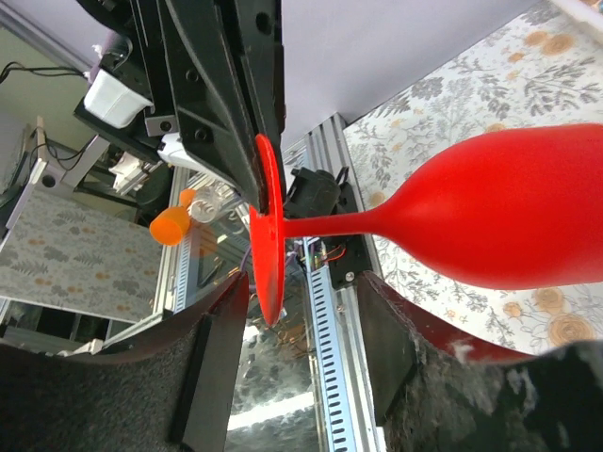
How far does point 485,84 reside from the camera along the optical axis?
0.589 m

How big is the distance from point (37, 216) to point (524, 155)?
249.3 centimetres

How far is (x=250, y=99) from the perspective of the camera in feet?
0.512

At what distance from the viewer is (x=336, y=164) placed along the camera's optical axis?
0.721 metres

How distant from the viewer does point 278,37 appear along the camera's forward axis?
185 millimetres

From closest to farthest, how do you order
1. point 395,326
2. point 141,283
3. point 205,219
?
point 395,326 < point 205,219 < point 141,283

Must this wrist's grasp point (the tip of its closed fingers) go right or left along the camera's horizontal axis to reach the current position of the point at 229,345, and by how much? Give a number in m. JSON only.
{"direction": "left", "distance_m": 0.022}

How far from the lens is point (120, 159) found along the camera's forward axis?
52.82 inches

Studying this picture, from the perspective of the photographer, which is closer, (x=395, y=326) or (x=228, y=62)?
(x=395, y=326)

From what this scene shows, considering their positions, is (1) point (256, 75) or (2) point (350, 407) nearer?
(1) point (256, 75)

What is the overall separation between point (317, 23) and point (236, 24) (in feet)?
1.860

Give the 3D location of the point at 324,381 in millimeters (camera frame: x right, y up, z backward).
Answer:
(28, -217, -525)

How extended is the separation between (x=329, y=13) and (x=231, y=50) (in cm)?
57.0

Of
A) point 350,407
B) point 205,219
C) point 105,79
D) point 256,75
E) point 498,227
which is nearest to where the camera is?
point 498,227

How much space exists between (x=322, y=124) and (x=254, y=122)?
68.3 cm

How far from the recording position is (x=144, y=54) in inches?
7.13

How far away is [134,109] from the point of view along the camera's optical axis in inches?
16.75

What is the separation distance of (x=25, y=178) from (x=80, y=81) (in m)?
0.228

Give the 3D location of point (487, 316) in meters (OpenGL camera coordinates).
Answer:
(0.216, -0.102, -0.433)

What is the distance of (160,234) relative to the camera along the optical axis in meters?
0.920

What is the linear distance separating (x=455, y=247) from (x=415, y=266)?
39.3cm

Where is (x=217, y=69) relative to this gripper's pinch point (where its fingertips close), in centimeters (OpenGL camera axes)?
(-3.6, 8.5, -0.2)

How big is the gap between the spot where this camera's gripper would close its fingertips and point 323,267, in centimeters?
47.7

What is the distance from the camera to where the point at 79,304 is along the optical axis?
76.31 inches

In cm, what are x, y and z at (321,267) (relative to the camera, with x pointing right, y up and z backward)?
(2.8, -6.4, -62.5)

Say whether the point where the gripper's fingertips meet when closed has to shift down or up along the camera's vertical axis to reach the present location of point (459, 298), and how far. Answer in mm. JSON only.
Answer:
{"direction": "down", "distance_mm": 67}

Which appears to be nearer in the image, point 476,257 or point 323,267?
point 476,257
